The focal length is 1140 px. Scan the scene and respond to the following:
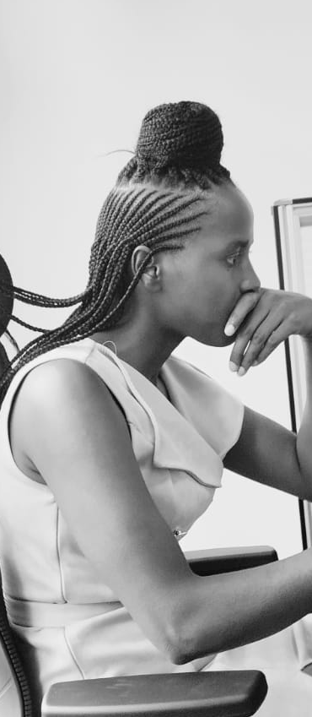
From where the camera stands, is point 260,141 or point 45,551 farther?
point 260,141

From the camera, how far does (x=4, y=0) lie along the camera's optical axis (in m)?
3.14

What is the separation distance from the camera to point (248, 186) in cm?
315

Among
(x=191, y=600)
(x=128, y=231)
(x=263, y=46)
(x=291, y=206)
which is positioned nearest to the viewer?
(x=191, y=600)

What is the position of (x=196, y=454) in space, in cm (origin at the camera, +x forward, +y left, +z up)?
(130, -5, -11)

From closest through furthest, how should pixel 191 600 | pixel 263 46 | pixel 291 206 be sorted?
pixel 191 600 → pixel 291 206 → pixel 263 46

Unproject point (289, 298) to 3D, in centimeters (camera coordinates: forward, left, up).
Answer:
(152, -18, 8)

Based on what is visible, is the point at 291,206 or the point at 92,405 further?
the point at 291,206

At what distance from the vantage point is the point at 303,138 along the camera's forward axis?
3.14 m

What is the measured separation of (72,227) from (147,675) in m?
2.21

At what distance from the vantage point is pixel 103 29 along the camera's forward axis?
3.14 meters

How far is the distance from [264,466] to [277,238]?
67 centimetres

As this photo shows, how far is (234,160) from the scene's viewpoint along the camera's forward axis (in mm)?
3150

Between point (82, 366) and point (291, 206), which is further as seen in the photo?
point (291, 206)

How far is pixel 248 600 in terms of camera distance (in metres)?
1.09

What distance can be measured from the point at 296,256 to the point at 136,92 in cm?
114

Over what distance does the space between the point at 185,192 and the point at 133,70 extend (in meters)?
1.93

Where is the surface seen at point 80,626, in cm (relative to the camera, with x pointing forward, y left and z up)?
(120, 8, -28)

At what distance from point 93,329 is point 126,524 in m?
0.32

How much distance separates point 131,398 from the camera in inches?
48.0

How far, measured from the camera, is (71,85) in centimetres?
315

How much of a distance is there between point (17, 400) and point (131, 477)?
0.51 feet

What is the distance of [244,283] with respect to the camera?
1.34 meters
